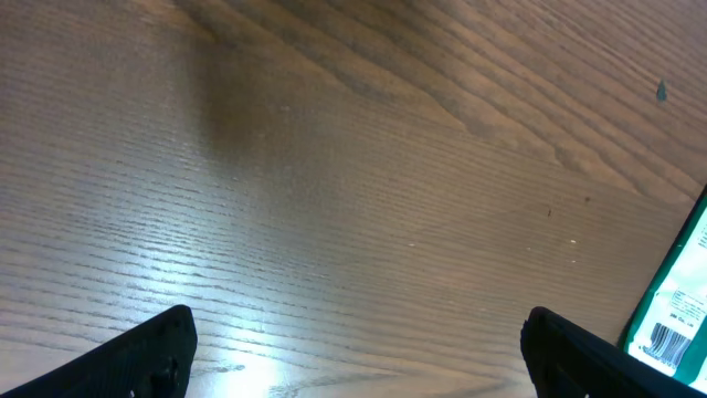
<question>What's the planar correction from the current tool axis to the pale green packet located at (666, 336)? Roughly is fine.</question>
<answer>right by 0.28 meters, down by 0.18 meters</answer>
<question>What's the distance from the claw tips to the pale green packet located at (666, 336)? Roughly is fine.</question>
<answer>0.37 meters</answer>
